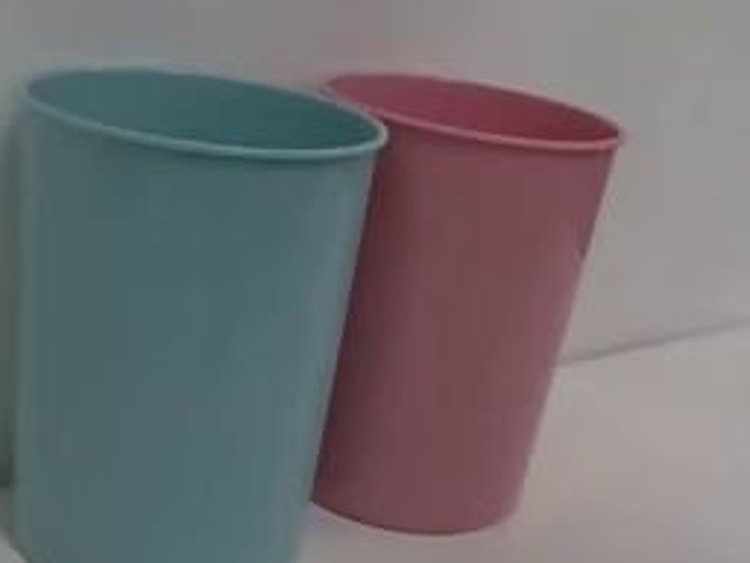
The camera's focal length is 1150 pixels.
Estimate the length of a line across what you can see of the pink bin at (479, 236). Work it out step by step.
True size ≈ 26.2 cm
Opposite edges: (456, 530), (475, 85)
Size in pixels = sqrt((475 - 456)^2 + (530 - 85)^2) = 445 px
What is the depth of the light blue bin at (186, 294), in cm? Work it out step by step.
True size ≈ 14.3 cm
Opposite edges: (22, 316), (331, 368)
Size in pixels = sqrt((331 - 22)^2 + (368 - 316)^2) = 313 px
Distance = focal length * true size / size in pixels = 1150 * 14.3 / 313 = 52.5 cm
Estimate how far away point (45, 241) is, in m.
0.493
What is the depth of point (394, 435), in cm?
62.3
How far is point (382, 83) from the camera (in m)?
0.659
